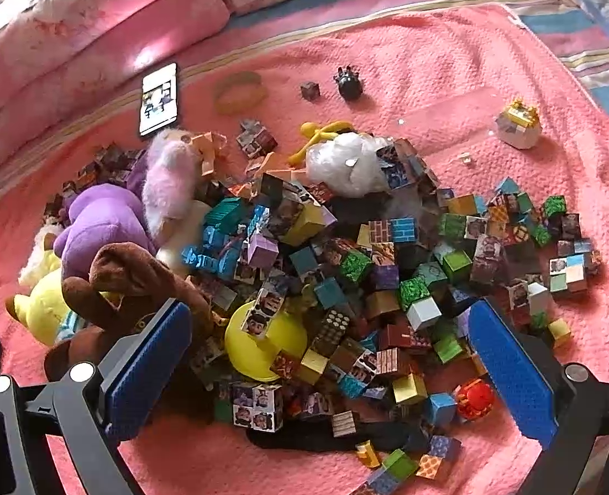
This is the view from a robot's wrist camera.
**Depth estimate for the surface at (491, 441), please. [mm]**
around 243 mm

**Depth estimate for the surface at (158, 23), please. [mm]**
around 485 mm

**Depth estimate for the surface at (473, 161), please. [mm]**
around 378 mm

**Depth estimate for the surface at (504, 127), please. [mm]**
around 365 mm

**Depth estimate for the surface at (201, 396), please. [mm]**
around 311 mm

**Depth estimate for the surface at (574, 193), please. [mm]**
around 329 mm

